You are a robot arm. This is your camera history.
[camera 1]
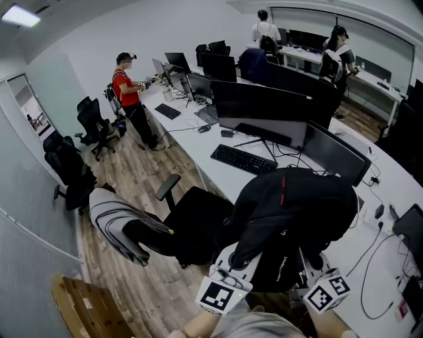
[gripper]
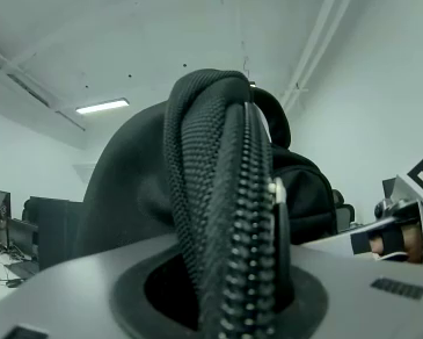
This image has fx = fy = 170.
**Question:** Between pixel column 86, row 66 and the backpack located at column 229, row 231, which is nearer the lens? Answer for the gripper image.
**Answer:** The nearer one is the backpack located at column 229, row 231.

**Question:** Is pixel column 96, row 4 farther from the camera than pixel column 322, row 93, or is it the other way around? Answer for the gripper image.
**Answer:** My answer is pixel column 322, row 93.

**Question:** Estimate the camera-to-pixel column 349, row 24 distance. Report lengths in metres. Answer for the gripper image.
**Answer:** Somewhere near 1.28 meters.

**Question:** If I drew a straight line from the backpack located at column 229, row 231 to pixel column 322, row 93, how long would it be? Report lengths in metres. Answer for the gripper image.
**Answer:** Close to 3.02 meters.

